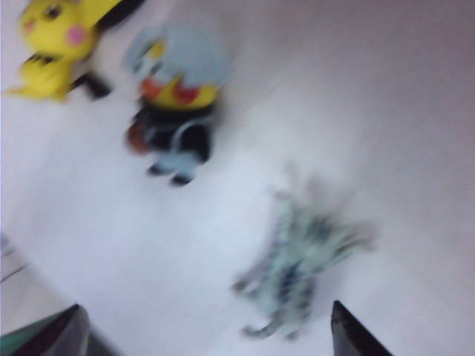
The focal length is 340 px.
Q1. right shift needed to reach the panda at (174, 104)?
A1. no

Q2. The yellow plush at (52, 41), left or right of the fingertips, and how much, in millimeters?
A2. 77 mm left to line up with the yellow plush at (52, 41).

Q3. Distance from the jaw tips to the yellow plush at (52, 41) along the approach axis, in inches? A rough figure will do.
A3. 4 in ahead.

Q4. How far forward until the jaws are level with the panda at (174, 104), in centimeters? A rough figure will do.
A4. About 6 cm.

